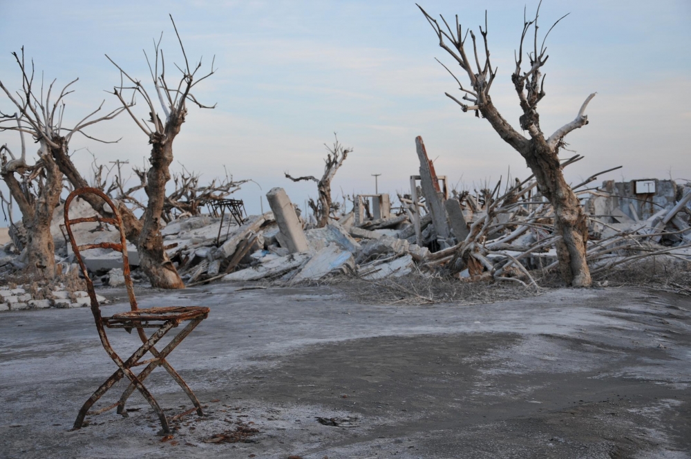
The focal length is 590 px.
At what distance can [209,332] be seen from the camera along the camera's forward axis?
658 centimetres

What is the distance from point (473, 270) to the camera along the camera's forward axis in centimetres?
1040

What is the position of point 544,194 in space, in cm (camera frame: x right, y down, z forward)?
(320, -56, 945)

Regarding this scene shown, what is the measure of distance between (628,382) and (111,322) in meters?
3.57

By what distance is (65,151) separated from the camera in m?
12.5

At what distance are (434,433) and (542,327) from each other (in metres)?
3.51

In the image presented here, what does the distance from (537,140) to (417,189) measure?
7.47m

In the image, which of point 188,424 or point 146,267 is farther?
point 146,267

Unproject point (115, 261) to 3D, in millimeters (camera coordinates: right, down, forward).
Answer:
(-6005, 837, 15367)

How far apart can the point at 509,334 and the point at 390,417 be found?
2.79 m

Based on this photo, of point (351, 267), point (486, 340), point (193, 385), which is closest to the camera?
point (193, 385)

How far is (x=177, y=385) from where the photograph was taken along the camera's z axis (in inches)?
157

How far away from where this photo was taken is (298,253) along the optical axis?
46.0ft

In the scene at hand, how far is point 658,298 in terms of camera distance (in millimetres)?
8227

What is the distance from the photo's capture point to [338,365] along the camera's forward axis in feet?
15.0

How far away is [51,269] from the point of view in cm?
1355

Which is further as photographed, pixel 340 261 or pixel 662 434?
pixel 340 261

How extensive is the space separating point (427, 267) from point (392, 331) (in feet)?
15.7

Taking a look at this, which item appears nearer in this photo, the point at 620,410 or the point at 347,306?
the point at 620,410

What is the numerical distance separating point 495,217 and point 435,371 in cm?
649

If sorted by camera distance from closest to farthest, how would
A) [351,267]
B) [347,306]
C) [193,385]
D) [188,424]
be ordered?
[188,424]
[193,385]
[347,306]
[351,267]

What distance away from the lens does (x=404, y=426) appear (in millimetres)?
3152

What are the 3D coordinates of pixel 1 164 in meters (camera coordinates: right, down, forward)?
(-9.01, -1.71, 15.42)
